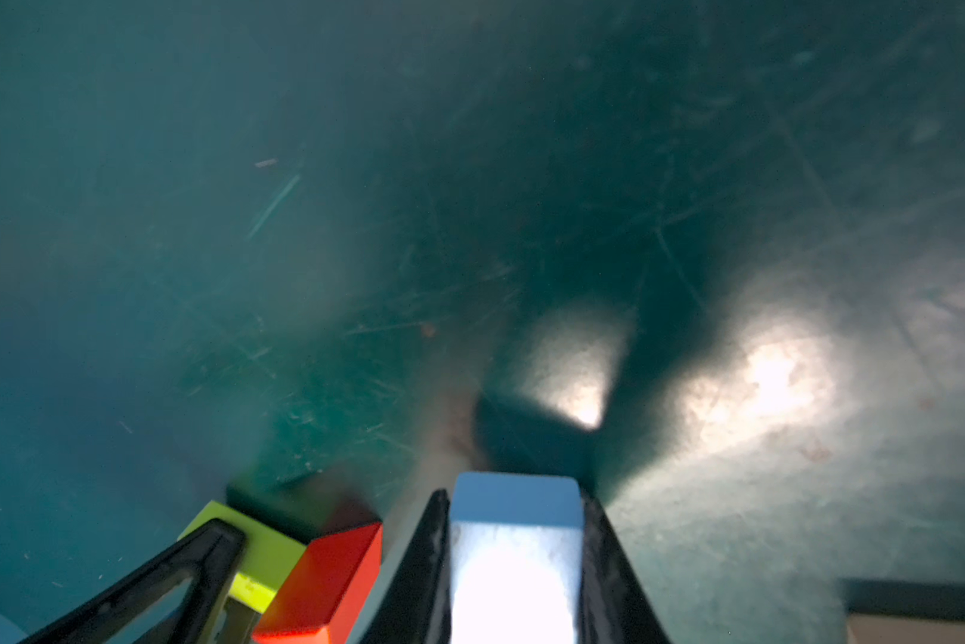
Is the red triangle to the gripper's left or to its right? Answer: In this image, the red triangle sits on the gripper's left.
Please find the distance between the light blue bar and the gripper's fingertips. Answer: Distance from the fingertips to the light blue bar: 1.5 centimetres.
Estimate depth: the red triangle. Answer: From the lens, the red triangle is about 11.1 centimetres away.
